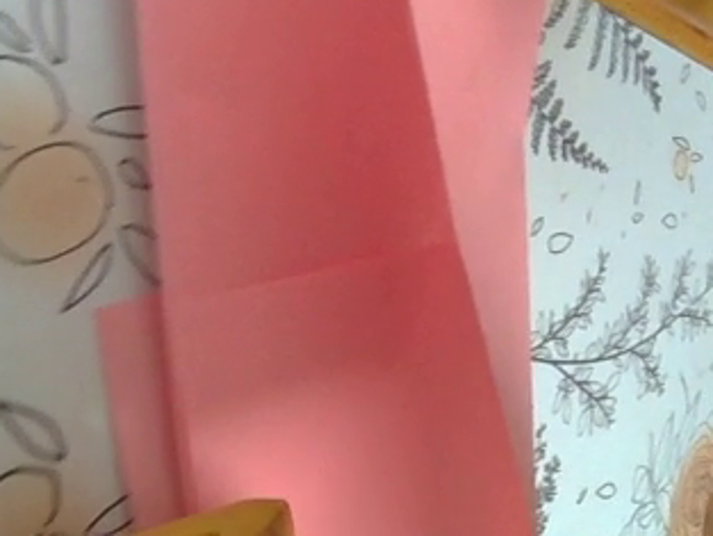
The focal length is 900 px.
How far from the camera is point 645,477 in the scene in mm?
204

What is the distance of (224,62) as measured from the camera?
103mm

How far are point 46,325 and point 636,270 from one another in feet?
0.440

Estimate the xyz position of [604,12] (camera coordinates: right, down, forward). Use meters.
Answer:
(0.049, -0.050, 0.170)

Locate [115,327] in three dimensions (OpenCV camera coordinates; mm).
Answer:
(-25, 6, 97)

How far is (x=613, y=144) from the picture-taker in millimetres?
178

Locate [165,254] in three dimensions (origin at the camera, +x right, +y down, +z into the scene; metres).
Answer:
(-0.020, -0.002, 0.100)

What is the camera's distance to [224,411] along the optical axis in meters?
0.107

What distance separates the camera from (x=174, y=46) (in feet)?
0.322

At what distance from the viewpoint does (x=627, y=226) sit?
0.186 metres

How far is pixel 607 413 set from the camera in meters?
0.186

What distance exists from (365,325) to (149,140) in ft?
0.125

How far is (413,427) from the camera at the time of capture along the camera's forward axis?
125 millimetres

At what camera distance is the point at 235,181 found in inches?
4.15

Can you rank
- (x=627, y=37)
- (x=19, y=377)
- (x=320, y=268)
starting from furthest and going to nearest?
(x=627, y=37)
(x=320, y=268)
(x=19, y=377)

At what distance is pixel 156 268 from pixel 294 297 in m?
0.019

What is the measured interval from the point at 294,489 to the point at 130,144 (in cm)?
4.7

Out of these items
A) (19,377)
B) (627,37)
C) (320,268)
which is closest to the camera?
(19,377)

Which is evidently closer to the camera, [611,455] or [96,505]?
[96,505]

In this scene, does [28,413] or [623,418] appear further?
[623,418]

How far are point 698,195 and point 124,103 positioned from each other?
0.527 feet

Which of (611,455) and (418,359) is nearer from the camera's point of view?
(418,359)

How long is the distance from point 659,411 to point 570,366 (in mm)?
49
